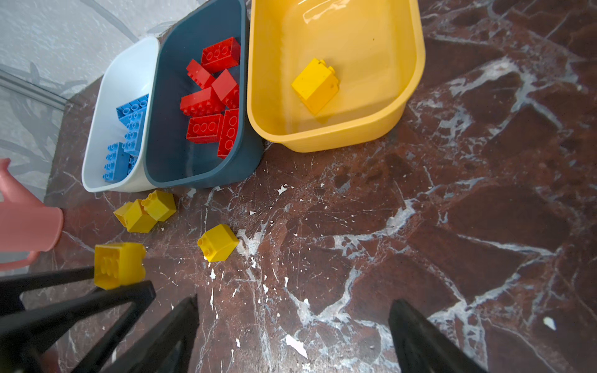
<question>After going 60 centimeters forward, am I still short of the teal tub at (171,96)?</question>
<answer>No</answer>
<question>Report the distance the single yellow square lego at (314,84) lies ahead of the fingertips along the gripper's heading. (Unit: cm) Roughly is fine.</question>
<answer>~19 centimeters</answer>
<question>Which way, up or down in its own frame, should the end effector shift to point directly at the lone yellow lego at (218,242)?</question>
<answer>Down</answer>
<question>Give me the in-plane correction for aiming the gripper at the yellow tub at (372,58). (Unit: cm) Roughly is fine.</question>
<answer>9 centimeters to the right; 10 centimeters up</answer>
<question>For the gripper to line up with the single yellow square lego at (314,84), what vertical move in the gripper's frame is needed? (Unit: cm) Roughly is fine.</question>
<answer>8 centimeters up</answer>
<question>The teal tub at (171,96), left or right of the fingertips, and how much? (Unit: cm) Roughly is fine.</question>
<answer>19 centimeters to the left</answer>
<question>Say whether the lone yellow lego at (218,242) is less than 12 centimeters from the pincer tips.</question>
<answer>No</answer>
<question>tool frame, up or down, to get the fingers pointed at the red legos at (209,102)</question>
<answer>Up</answer>
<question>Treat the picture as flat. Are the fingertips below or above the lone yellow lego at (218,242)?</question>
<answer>Below</answer>
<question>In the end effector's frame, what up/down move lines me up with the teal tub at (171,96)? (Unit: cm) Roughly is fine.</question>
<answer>6 centimeters up</answer>
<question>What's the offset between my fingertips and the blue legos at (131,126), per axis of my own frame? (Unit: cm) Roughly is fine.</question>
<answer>27 centimeters to the left; 2 centimeters up; 29 centimeters forward</answer>
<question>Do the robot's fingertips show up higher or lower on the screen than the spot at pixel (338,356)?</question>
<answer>Higher</answer>
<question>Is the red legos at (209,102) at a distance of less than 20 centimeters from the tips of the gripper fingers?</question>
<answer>No</answer>
